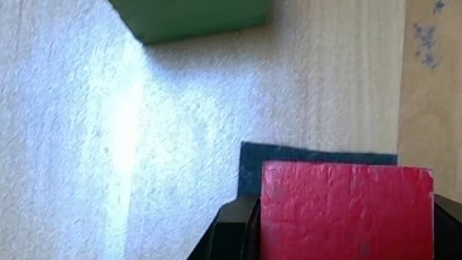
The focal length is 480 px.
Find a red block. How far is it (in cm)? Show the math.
Location: (344, 249)
Edges: (260, 250), (433, 254)
Size in the image = √((433 - 260)² + (254 - 250)²) = 173 px
Actual size ≈ 3.8 cm
Depth = focal length · actual size / size in the image = 480 · 3.8 / 173 = 10.5 cm
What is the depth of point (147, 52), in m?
0.149
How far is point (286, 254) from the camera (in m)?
0.106
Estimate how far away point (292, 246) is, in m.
0.106
